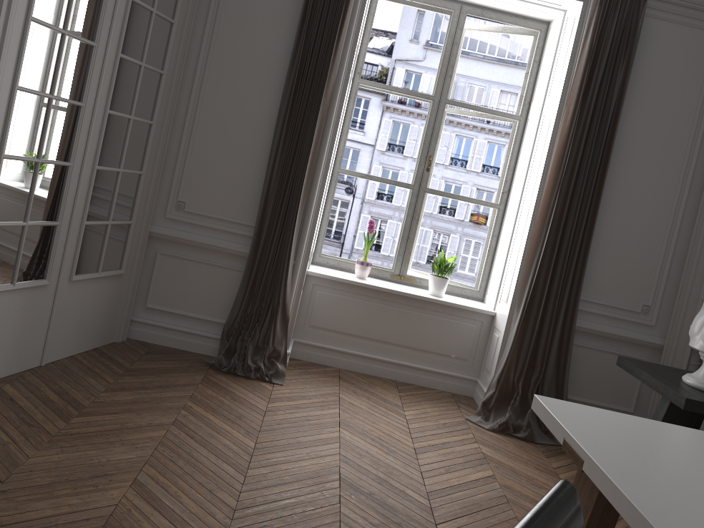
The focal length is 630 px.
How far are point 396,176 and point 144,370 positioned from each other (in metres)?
4.73

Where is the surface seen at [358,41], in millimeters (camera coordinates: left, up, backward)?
(-43, 1587, -4394)

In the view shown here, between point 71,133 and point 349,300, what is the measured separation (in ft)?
7.70

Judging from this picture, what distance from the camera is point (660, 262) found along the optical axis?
4.54m

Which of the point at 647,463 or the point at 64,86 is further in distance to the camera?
the point at 64,86

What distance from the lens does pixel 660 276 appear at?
15.0ft

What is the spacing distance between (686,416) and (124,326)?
350cm

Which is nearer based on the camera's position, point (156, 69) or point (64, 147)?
point (64, 147)

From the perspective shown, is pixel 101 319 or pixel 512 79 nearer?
pixel 101 319

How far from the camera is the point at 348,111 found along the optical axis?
4998 mm

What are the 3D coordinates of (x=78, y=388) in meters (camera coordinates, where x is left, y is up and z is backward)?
(1.48, -0.67, -3.49)

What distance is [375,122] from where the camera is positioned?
783 centimetres

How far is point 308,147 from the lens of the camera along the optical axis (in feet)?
14.1

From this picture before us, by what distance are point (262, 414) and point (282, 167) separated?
5.37 ft

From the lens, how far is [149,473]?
2.81 metres

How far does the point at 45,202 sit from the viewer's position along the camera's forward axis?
3342 millimetres

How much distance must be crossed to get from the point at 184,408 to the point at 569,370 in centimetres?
271

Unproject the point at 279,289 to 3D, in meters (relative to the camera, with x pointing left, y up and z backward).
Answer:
(0.50, -0.17, -4.36)

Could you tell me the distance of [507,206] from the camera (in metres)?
5.11

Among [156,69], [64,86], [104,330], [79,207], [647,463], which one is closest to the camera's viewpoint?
[647,463]

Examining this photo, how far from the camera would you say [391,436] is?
3.85 m

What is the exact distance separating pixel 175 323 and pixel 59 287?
1.04m

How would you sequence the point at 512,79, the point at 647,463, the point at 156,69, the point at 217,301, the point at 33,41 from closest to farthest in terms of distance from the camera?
the point at 647,463
the point at 33,41
the point at 156,69
the point at 217,301
the point at 512,79
